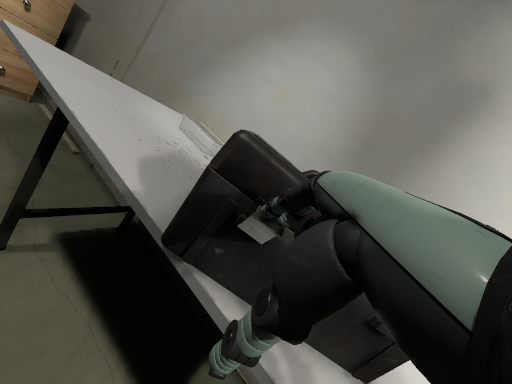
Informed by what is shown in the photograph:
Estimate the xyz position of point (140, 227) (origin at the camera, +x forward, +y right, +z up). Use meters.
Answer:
(1.277, -0.713, -0.219)

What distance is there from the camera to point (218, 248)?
258mm

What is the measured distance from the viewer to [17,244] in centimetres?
82.1

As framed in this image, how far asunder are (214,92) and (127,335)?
1175 mm

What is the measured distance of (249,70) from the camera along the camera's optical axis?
3.378 feet

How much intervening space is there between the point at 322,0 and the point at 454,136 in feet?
2.566

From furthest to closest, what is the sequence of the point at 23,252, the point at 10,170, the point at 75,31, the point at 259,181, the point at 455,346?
the point at 75,31, the point at 10,170, the point at 23,252, the point at 259,181, the point at 455,346

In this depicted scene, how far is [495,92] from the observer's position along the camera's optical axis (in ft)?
2.243

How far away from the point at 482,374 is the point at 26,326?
1078 millimetres

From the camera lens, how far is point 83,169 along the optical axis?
139.7 centimetres

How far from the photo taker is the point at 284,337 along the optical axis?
0.290 feet

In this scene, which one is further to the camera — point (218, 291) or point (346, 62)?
point (346, 62)

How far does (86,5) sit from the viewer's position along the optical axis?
1.570 metres

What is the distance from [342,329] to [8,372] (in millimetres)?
913

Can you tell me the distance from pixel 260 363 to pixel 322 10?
4.026 ft

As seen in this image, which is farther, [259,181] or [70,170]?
[70,170]

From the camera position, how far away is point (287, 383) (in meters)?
0.228

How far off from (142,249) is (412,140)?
55.68 inches

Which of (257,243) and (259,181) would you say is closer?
(259,181)

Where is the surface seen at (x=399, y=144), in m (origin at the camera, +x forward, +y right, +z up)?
(0.780, 0.542, 0.179)

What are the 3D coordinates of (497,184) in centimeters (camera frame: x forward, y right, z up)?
(67.5, 78.8, 2.4)

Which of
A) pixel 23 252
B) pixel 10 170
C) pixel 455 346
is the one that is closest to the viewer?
pixel 455 346

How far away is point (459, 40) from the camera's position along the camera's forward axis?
72.4cm
